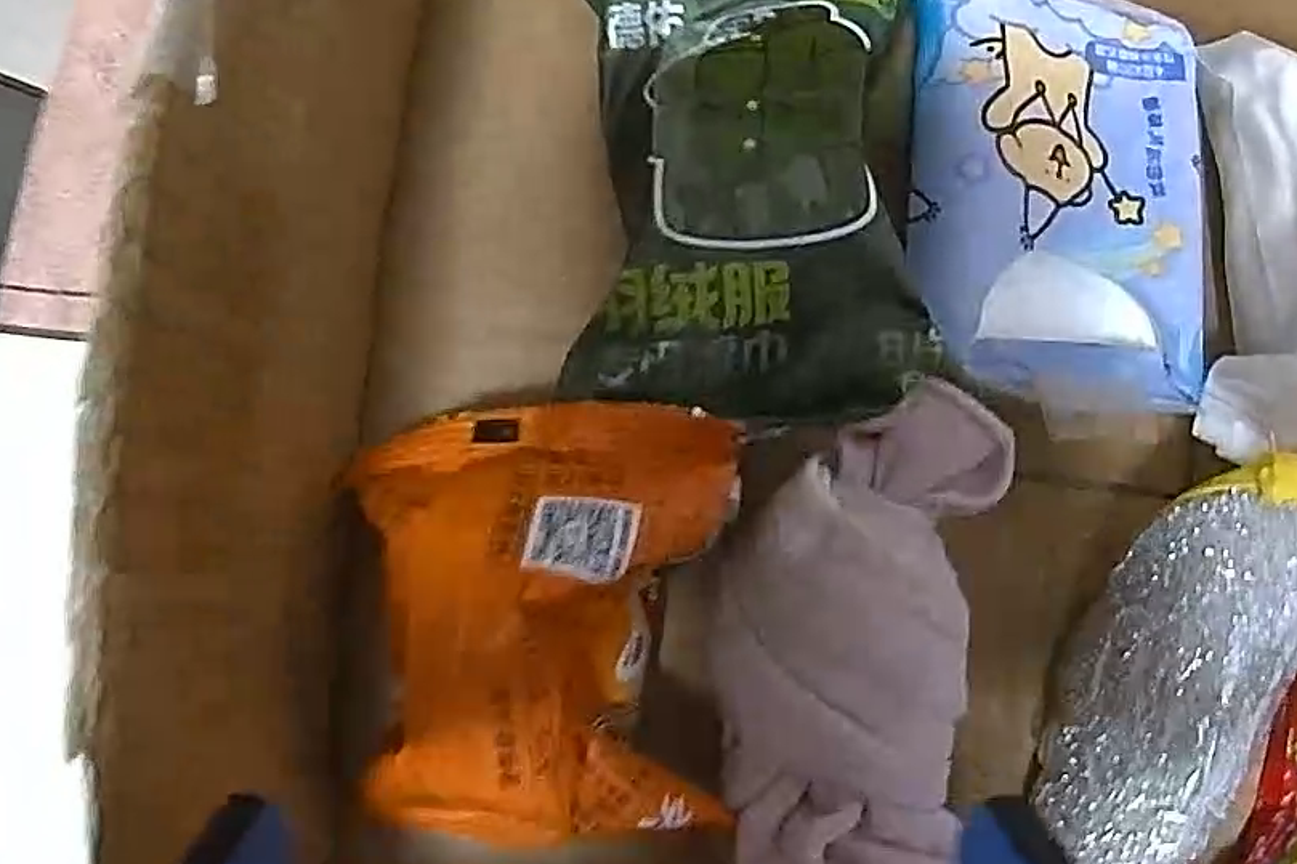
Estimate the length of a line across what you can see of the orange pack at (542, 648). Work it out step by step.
Real span ≈ 7.9 cm
Endpoints: (542, 403), (542, 847)
Span in the image = 847 − 403 = 444 px
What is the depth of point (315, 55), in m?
0.147
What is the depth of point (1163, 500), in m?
0.218
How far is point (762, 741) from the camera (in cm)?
17.8
